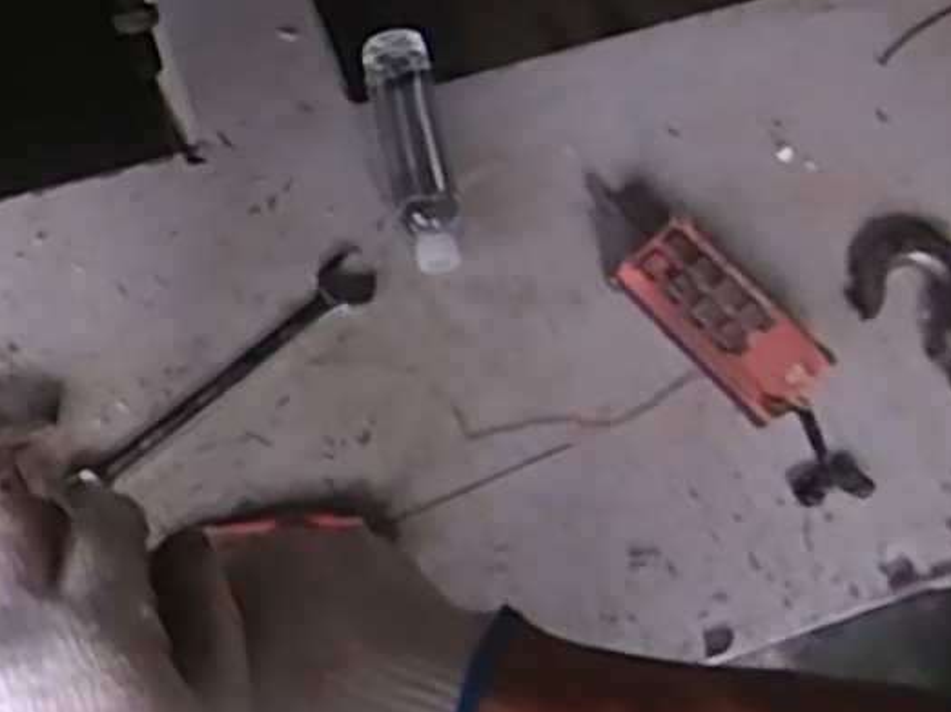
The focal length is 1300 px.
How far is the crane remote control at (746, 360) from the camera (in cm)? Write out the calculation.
Edge pixels: (592, 172), (870, 496)
Actual size parallel to the image plane ≈ 33.2 cm
Size in pixels = √((870 - 592)² + (496 - 172)²) = 427 px
Distance = focal length × actual size / size in pixels = 1300 × 33.2 / 427 = 101.1 cm
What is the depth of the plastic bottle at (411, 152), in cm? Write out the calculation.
Edge pixels: (390, 28), (437, 275)
Actual size parallel to the image plane ≈ 21.2 cm
Size in pixels = √((437 - 390)² + (275 - 28)²) = 251 px
Distance = focal length × actual size / size in pixels = 1300 × 21.2 / 251 = 109.8 cm
